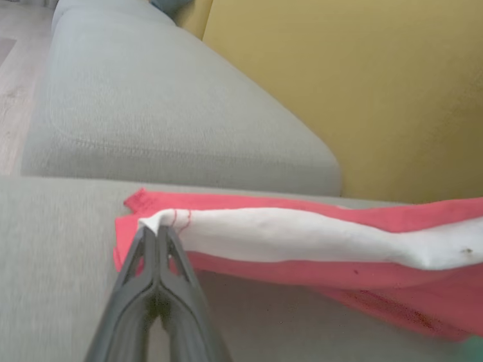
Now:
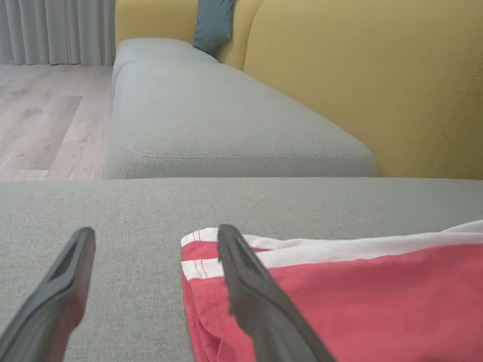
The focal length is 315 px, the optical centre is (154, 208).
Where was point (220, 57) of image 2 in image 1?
[179, 20]
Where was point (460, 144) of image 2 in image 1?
[433, 166]
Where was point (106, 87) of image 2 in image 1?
[46, 34]
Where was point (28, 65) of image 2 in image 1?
out of view
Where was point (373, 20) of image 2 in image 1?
[359, 6]
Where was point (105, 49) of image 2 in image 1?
out of view
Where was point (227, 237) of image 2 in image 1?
on the gripper
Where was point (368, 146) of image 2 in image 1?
[333, 151]
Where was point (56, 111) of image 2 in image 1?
out of view
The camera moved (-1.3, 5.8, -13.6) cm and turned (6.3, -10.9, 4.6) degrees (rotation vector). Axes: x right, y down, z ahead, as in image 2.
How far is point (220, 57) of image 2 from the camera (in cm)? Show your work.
Match in image 1: (179, 20)
Lens distortion: small
Without the rotation = (179, 20) rotated by (-6.3, 10.9, -4.6) degrees = (224, 56)
Parallax in x = 224 − 220 = 4 px, too small to triangulate
Depth by eye ≈ 175.9 cm
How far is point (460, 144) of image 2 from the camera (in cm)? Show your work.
Match in image 1: (433, 166)
Lens distortion: too large to triangulate
Depth by eye ≈ 55.9 cm
